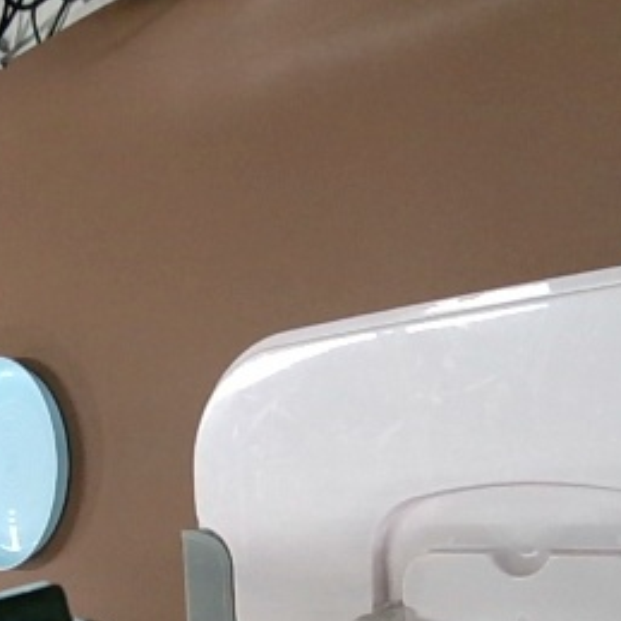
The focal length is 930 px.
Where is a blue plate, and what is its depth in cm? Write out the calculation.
Position in the image: (5, 466)
Edges: (3, 358), (3, 569)
Size in pixels = 569 - 358 = 211 px
True size ≈ 18.2 cm
Depth = focal length * true size / size in pixels = 930 * 18.2 / 211 = 80.2 cm
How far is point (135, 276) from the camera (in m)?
0.709
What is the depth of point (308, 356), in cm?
39.6
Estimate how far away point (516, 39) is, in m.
0.495
